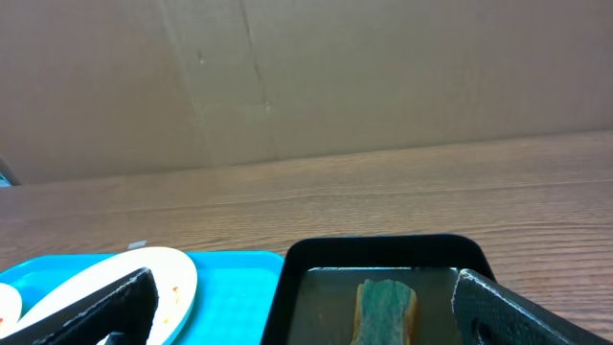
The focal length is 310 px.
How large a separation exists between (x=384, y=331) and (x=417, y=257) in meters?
0.102

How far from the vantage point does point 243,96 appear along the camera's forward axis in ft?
1.976

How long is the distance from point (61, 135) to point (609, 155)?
1062mm

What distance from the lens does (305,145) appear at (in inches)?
25.08

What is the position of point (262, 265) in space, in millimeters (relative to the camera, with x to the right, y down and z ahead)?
(-48, 112, 367)

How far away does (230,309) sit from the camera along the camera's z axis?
0.322 meters

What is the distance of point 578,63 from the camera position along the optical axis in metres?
0.499

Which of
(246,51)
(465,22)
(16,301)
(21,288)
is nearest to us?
(16,301)

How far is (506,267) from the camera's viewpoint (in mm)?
313

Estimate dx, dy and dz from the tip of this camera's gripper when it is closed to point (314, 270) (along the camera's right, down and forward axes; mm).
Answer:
(12, 76, 252)

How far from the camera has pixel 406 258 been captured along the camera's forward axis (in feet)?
1.061

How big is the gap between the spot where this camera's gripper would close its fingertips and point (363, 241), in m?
0.242

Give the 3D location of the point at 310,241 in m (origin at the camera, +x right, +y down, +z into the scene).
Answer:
(0.008, 0.075, 0.337)

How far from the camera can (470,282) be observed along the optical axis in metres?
0.086

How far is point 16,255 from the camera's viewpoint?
19.37 inches

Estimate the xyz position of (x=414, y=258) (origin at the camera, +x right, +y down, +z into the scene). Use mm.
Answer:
(115, 90, 322)

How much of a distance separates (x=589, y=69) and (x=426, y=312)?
51.0 centimetres

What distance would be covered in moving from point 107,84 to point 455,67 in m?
0.670

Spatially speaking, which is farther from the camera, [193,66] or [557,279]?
[193,66]

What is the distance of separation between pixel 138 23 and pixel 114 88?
0.153m

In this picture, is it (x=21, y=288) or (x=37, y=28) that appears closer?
(x=21, y=288)

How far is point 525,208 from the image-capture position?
39.0cm

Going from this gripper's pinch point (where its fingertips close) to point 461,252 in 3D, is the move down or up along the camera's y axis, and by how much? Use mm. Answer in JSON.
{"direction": "down", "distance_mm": 45}

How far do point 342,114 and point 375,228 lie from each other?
26.4cm

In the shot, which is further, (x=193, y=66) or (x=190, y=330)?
(x=193, y=66)

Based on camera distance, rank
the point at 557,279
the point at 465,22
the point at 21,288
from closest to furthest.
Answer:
the point at 557,279
the point at 21,288
the point at 465,22

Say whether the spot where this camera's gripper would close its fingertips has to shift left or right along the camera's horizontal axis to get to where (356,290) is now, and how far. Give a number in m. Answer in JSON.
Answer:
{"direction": "right", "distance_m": 0.054}
